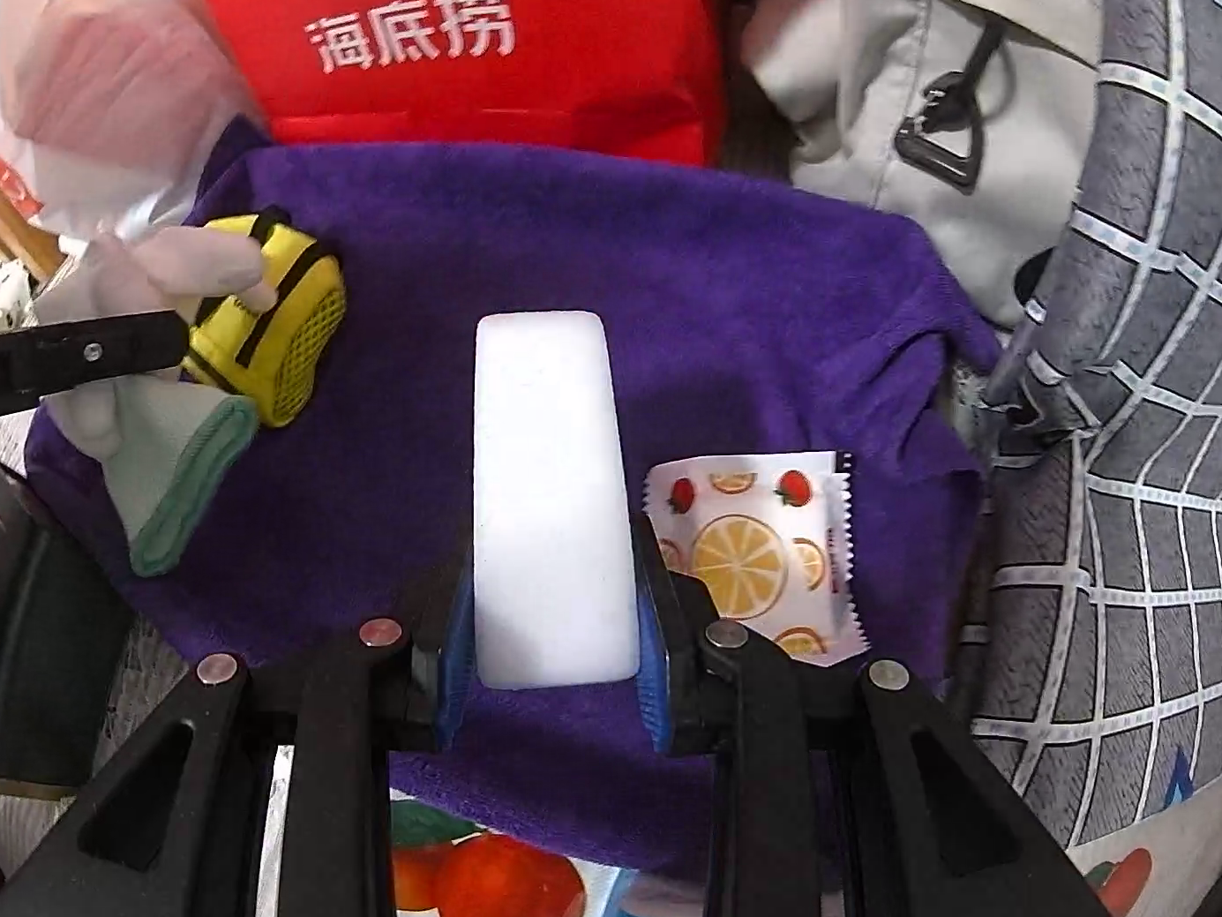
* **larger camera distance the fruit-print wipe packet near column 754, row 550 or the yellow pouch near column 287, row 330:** The yellow pouch.
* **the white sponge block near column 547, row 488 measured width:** 2.9cm.
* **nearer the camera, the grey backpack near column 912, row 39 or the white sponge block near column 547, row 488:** The white sponge block.
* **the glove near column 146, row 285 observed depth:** 14.3cm.
